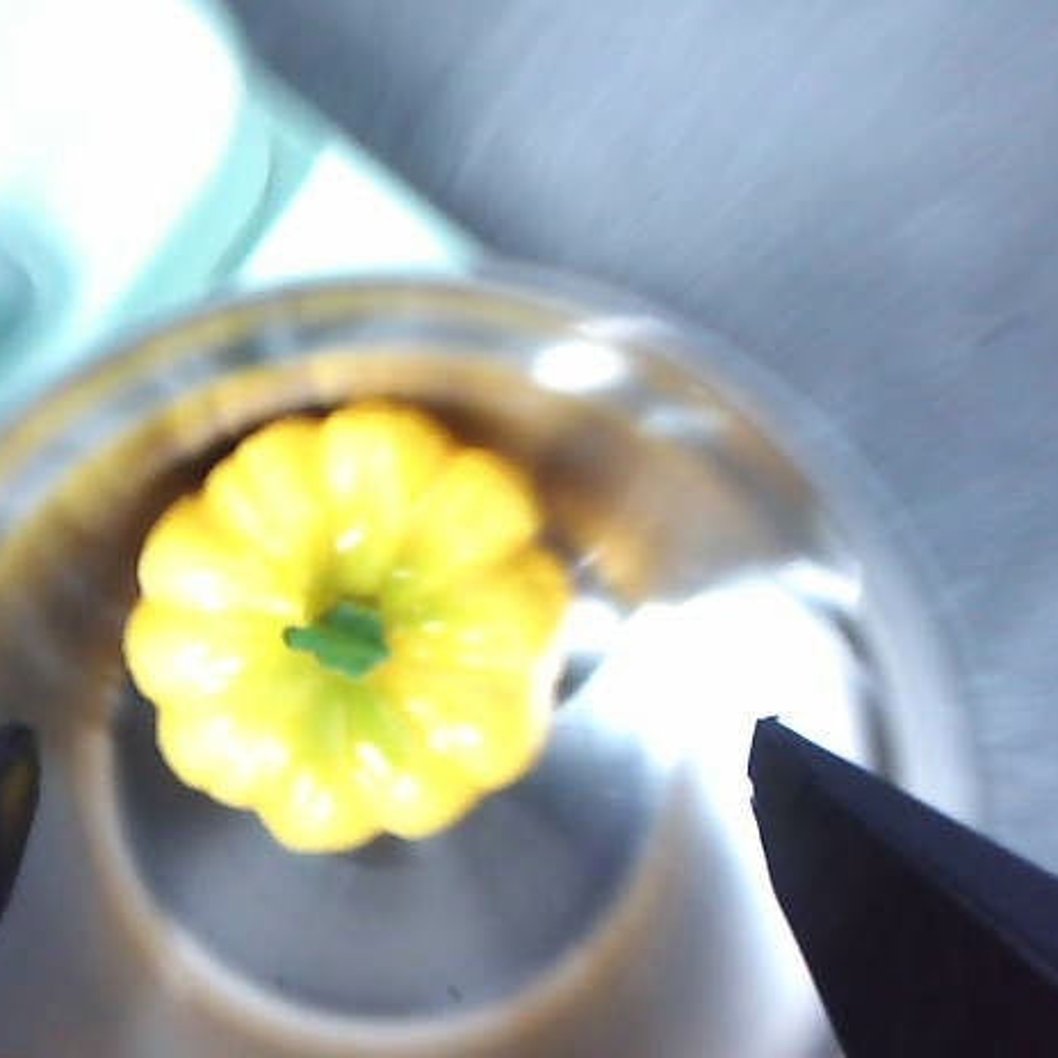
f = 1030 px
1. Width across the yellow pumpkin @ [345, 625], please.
0.072 m
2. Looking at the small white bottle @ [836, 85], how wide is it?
This photo doesn't show any small white bottle.
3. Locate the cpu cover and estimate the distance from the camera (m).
I can't see the cpu cover here.
